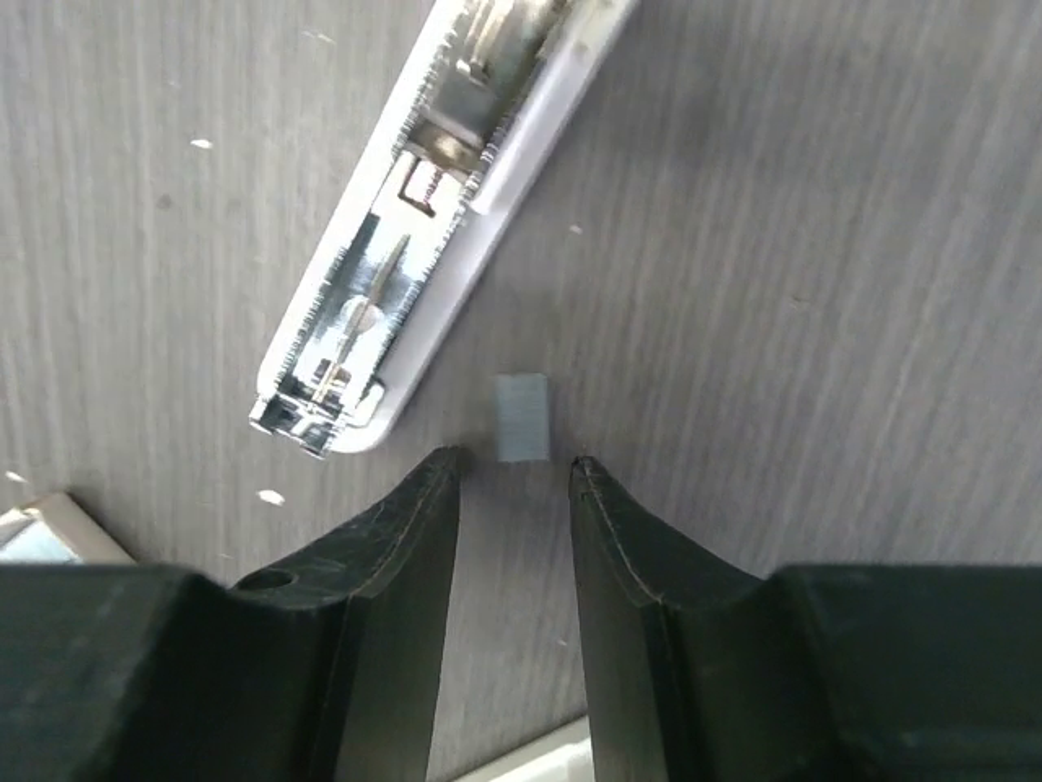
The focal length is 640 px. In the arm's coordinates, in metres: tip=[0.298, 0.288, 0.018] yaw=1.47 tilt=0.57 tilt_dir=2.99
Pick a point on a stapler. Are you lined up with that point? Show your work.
Stapler: pixel (427, 237)
Where the gripper would land: (511, 463)
Error right in the image ≈ -0.015 m
Error up in the image ≈ 0.054 m
Image right, in the arm's axes = (cos(yaw), sin(yaw)) = (cos(1.47), sin(1.47)) = (0.101, 0.995)
Image up, in the arm's axes = (-sin(yaw), cos(yaw)) = (-0.995, 0.101)
Move = error right × image right + error up × image up = -0.015 × (0.101, 0.995) + 0.054 × (-0.995, 0.101) = (-0.055, -0.009) m
Target = tip + move = (0.298, 0.288) + (-0.055, -0.009) = (0.243, 0.279) m
Length of the move = √((-0.055)² + (-0.009)²) = 0.056 m
Lined up (within 0.02 m)? 0.056 ≥ 0.02, so no
